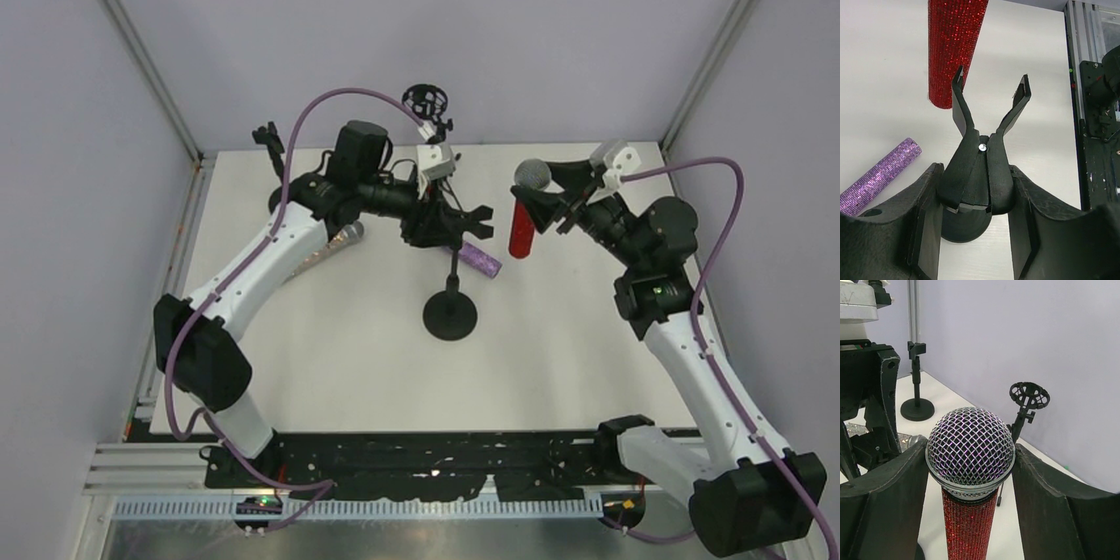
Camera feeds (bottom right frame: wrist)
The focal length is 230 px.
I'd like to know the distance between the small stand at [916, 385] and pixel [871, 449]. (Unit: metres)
Approx. 0.493 m
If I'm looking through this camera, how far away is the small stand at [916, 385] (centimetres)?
Approx. 68.3 cm
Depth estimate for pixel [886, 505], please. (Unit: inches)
Approx. 3.0 in
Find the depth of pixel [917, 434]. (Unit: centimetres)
Approx. 66.6 cm
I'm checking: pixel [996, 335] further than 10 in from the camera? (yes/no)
Yes
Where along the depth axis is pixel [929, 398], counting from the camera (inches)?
Approx. 32.0 in
